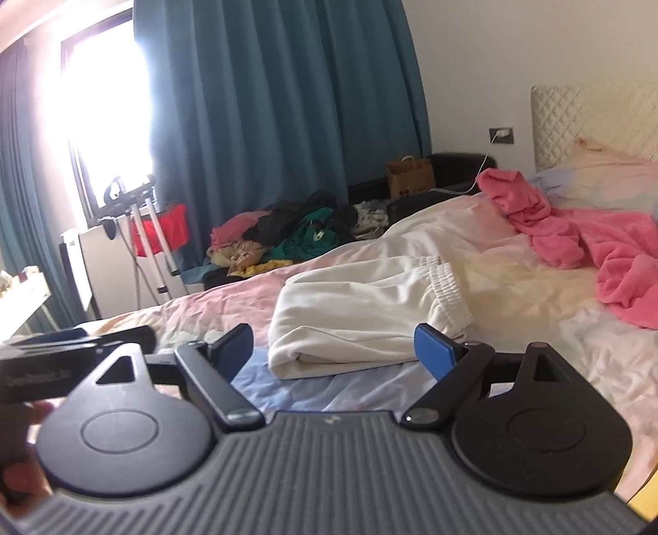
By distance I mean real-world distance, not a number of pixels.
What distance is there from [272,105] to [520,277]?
1604mm

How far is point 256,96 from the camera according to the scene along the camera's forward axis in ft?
5.197

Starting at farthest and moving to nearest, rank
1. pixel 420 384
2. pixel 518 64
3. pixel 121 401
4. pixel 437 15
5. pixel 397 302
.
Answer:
pixel 437 15 > pixel 518 64 > pixel 397 302 > pixel 420 384 > pixel 121 401

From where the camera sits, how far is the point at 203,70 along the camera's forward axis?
1.440 m

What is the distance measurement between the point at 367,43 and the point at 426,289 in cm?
187.1

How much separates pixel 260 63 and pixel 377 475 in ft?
6.406

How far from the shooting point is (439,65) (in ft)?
5.217

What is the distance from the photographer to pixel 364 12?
1571 millimetres

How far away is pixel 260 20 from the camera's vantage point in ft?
4.671

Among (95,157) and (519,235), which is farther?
(95,157)

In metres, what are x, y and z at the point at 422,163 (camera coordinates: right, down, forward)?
(0.483, -0.532, 1.618)

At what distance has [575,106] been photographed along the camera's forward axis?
2.638 ft

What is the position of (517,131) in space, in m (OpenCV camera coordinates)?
(0.909, -0.639, 1.249)

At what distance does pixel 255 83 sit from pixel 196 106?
0.373 metres

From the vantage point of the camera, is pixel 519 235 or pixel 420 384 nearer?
pixel 420 384

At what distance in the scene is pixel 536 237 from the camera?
2.213 feet

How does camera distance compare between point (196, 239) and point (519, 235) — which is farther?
point (196, 239)

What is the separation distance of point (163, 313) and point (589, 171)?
137.5cm

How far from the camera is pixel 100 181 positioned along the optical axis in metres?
1.585

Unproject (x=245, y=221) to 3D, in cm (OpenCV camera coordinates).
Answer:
(-49.6, -20.4, 162.2)

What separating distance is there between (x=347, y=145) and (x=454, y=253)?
132.9 cm

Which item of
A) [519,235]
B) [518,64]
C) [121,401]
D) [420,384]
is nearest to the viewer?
[121,401]

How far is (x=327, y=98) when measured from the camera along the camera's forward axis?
66.18 inches
